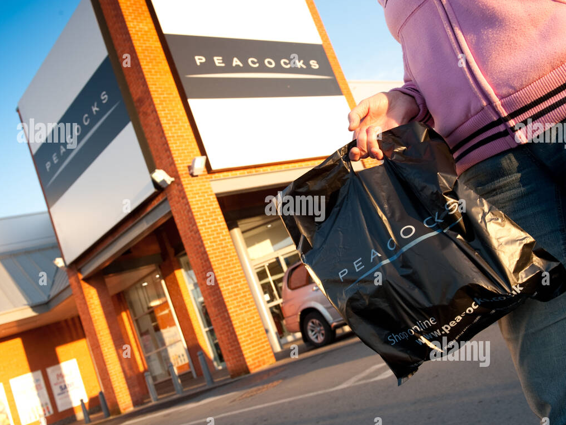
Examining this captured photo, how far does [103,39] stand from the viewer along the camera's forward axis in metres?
11.4

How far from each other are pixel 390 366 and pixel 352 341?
7.98 meters

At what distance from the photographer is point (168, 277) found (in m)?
16.4

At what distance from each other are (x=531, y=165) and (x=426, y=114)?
0.42 m

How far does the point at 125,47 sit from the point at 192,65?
1.43 meters

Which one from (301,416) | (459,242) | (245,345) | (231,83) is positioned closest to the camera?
(459,242)

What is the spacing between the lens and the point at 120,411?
573 inches

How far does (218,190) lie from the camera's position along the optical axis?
428 inches

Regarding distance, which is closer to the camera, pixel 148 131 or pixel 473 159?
pixel 473 159

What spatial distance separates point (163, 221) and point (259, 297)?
2935 millimetres

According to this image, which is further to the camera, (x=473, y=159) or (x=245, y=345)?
(x=245, y=345)

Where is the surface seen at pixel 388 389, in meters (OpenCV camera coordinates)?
(0.89, 1.51, 4.26)

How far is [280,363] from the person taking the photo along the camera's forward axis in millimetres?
9800

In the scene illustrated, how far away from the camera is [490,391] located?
331cm

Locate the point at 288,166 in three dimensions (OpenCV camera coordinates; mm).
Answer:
(134, -1064, 12030)

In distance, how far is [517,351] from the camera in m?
1.30

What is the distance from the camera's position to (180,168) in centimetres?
1032

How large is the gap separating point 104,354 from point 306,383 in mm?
9890

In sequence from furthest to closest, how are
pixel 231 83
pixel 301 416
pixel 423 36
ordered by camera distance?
pixel 231 83, pixel 301 416, pixel 423 36

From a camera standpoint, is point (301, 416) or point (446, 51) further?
point (301, 416)

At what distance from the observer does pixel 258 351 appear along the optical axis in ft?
32.8

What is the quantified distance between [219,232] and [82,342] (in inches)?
554

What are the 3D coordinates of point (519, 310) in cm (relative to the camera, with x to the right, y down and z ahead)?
(61, 25, 129)
